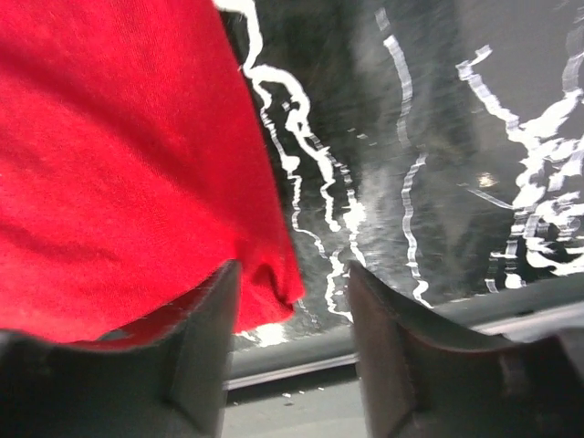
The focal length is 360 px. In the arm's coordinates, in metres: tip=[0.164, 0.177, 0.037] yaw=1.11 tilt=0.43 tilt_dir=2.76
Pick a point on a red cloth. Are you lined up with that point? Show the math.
Red cloth: at (137, 180)
Spot straight below the gripper: (294, 234)
Error right in the picture ≈ -0.065 m
Error up in the picture ≈ 0.035 m
Picture right, in the arm's axes = (cos(yaw), sin(yaw)) = (cos(1.11), sin(1.11)) = (0.445, 0.896)
Picture up, in the arm's axes = (-sin(yaw), cos(yaw)) = (-0.896, 0.445)
Move = error right * picture right + error up * picture up = -0.065 * (0.445, 0.896) + 0.035 * (-0.896, 0.445) = (-0.060, -0.043) m
Goal = tip + move = (0.164, 0.177) + (-0.060, -0.043) = (0.104, 0.134) m
Length of the move = sqrt((-0.060)^2 + (-0.043)^2) = 0.074 m
Lined up (within 0.02 m)? 0.074 >= 0.02, so no
